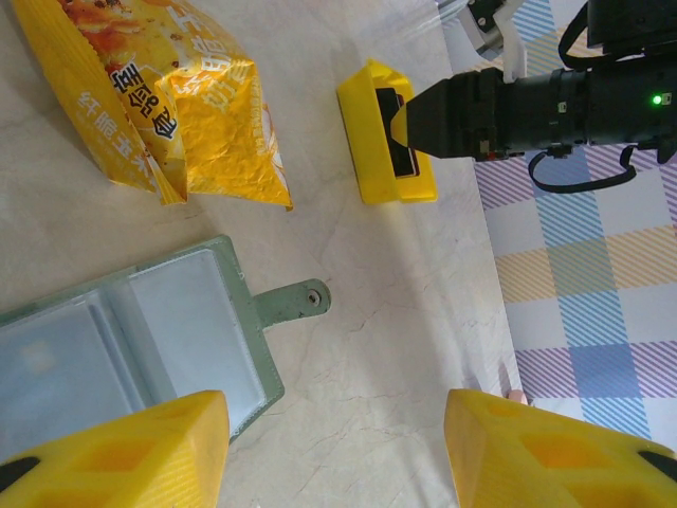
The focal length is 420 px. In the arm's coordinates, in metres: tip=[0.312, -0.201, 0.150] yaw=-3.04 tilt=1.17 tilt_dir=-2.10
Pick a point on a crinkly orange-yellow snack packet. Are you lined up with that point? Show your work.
Crinkly orange-yellow snack packet: at (156, 87)
Spot straight below the gripper: (84, 418)
Offset right in the image ~ -0.025 m (as if seen from straight overhead; perspective puts the point's pixel right of the landing spot)
Offset up in the image ~ 0.110 m
Image right, in the arm's axes = (cos(yaw), sin(yaw)) = (cos(-3.04), sin(-3.04)) = (-0.995, -0.101)
Image up, in the arm's axes = (-sin(yaw), cos(yaw)) = (0.101, -0.995)
Move = offset right * image right + offset up * image up = -0.025 * (-0.995, -0.101) + 0.110 * (0.101, -0.995) = (0.036, -0.107) m
New position = tip + move = (0.312, -0.201) + (0.036, -0.107) = (0.348, -0.308) m
Distance to move = sqrt(0.036**2 + (-0.107)**2) = 0.113 m
Lined up (within 0.02 m)? 0.113 >= 0.02, so no
